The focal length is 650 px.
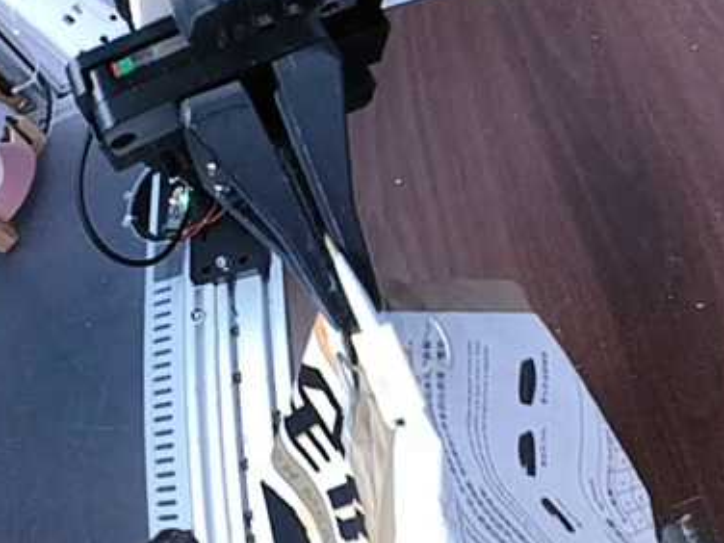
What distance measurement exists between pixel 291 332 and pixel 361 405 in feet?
0.977

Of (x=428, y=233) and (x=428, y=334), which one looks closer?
(x=428, y=334)

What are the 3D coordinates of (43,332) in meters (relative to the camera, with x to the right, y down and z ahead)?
(-0.296, 0.060, 0.560)

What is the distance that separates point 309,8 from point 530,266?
0.309 meters

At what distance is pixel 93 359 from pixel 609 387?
0.411 m

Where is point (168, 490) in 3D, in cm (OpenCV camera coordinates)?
(-14.6, 16.4, 46.0)

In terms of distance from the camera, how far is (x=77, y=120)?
67.3cm

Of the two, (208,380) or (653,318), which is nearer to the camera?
(653,318)

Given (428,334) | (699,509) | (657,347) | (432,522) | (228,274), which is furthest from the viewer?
(228,274)

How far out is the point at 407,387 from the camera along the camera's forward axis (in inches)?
6.61

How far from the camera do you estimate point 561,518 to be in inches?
8.75

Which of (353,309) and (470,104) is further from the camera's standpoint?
(470,104)

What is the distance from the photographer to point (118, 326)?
536mm

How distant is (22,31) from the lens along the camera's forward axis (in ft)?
1.373

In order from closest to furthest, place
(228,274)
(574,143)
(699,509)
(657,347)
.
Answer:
(699,509), (657,347), (574,143), (228,274)

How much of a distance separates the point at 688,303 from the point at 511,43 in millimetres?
275

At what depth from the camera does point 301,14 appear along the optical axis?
0.583ft

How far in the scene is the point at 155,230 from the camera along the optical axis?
56.8cm

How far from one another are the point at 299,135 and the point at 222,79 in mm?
27

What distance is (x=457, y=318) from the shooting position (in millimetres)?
229

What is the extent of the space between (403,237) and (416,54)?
184mm

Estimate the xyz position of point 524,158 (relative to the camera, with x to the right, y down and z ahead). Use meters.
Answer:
(0.124, -0.086, 0.484)

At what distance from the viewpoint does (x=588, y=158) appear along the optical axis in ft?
1.529
